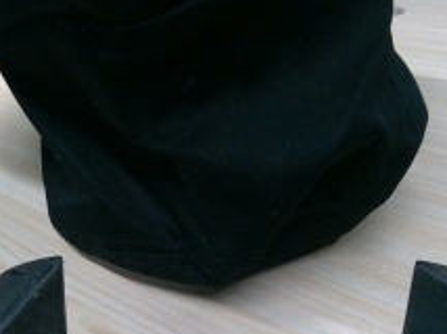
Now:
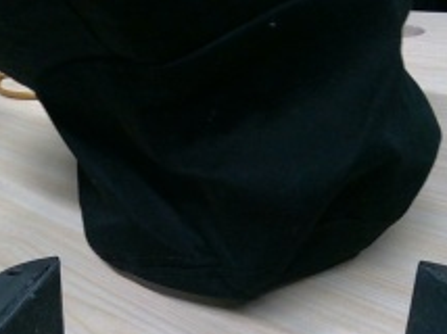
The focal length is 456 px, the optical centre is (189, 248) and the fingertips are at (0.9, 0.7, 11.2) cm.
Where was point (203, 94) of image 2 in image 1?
[177, 62]
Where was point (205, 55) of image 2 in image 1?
[180, 18]
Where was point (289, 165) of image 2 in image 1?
[270, 144]
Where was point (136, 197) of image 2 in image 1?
[103, 175]
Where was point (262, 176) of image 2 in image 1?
[240, 155]
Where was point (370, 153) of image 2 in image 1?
[357, 132]
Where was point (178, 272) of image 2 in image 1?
[148, 256]
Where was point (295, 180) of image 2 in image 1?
[277, 160]
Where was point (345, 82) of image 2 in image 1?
[333, 55]
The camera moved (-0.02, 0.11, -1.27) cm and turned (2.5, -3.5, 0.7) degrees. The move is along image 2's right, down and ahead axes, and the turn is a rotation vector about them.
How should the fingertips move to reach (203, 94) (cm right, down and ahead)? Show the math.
Same point in image 1: (177, 62)
Lens distortion: small
Without the rotation = (177, 62) rotated by (-2.5, 3.5, -0.7) degrees = (203, 85)
Disparity in y = 85 - 94 = -9 px, too small to triangulate
Depth by eye ~ 15.0 cm
Right of the camera = (x - centre x) * depth / focal length = (203 - 189) * 15.0 / 456 = 0.5 cm
Down from the camera = (y - centre y) * depth / focal length = (94 - 248) * 15.0 / 456 = -5.1 cm
Offset = (right, down, depth) - fingertips = (0.5, -5.1, 15.0) - (0.9, 0.7, 11.2) = (-0.4, -5.8, 3.8) cm
Between the fingers? no
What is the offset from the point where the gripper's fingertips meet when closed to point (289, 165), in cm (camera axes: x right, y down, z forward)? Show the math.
Same point in image 1: (270, 144)
Lens distortion: small
Without the rotation = (270, 144) rotated by (-2.5, 3.5, -0.7) degrees = (297, 162)
Disparity in x = 297 - 289 = 8 px, too small to triangulate
Depth by eye ~ 15.2 cm
Right of the camera = (x - centre x) * depth / focal length = (289 - 189) * 15.2 / 456 = 3.3 cm
Down from the camera = (y - centre y) * depth / focal length = (165 - 248) * 15.2 / 456 = -2.8 cm
Offset = (right, down, depth) - fingertips = (3.3, -2.8, 15.2) - (0.9, 0.7, 11.2) = (2.4, -3.5, 4.0) cm
Between the fingers? no
